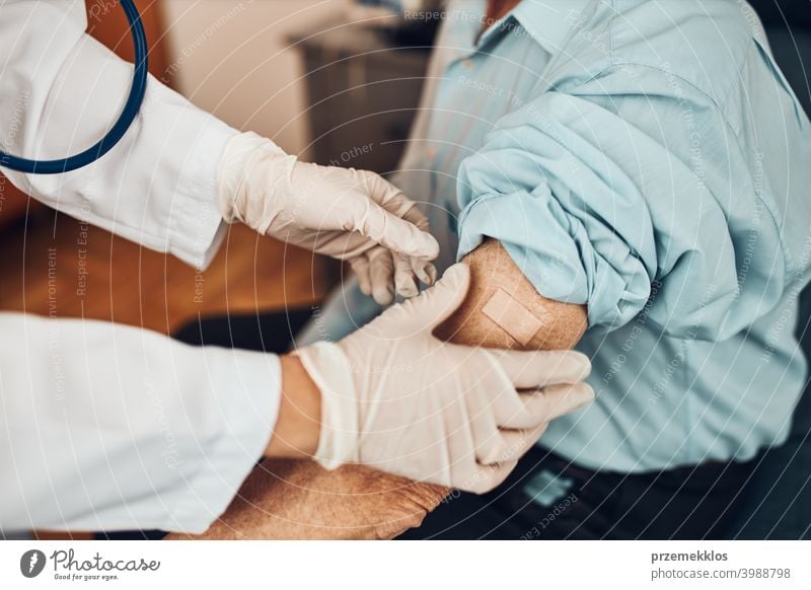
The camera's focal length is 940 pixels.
> Width of the rolled-up shirt sleeve located at 624,205 please.
About 15.9 cm
> Can you tell how far the white latex glove located at 436,395 is from the camera?
About 64.7 cm
> Say how far the white latex glove located at 436,395 is from the rolled-up shirt sleeve located at 624,205.
About 18.0 cm
